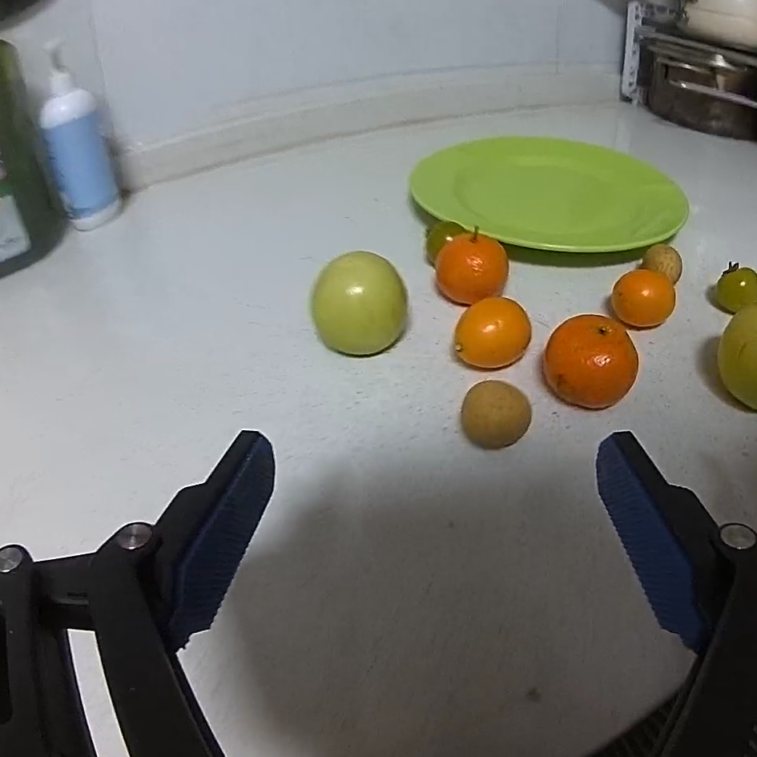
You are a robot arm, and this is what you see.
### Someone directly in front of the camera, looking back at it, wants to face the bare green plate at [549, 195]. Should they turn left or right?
left

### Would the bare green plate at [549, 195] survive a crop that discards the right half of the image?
no

